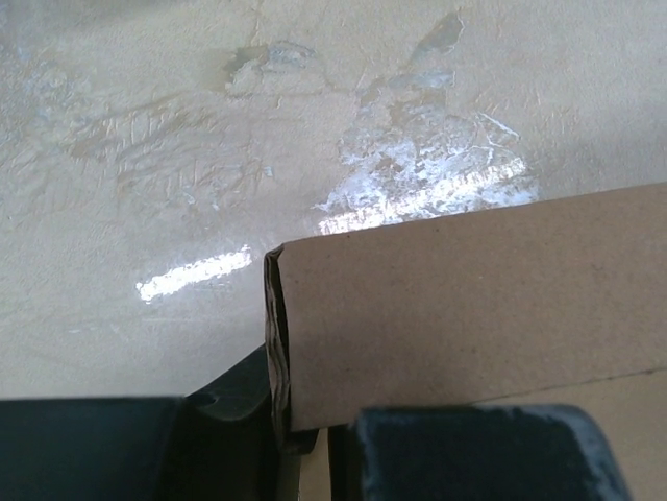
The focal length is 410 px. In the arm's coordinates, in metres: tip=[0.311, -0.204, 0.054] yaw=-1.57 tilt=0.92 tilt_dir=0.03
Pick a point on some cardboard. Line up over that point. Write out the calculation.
Cardboard: at (475, 307)
Going straight down, the gripper lands at: (317, 321)
Error right in the picture ~ 0.039 m
Error up in the picture ~ 0.009 m
Picture right, in the arm's axes = (cos(yaw), sin(yaw)) = (cos(-1.57), sin(-1.57)) = (0.001, -1.000)
Picture up, in the arm's axes = (-sin(yaw), cos(yaw)) = (1.000, 0.001)
Move = error right * picture right + error up * picture up = 0.039 * (0.001, -1.000) + 0.009 * (1.000, 0.001) = (0.009, -0.039) m
Goal = tip + move = (0.311, -0.204) + (0.009, -0.039) = (0.320, -0.243) m
Distance to move = sqrt(0.009**2 + (-0.039)**2) = 0.040 m
Lined up before the move (within 0.02 m)? 0.040 >= 0.02, so no
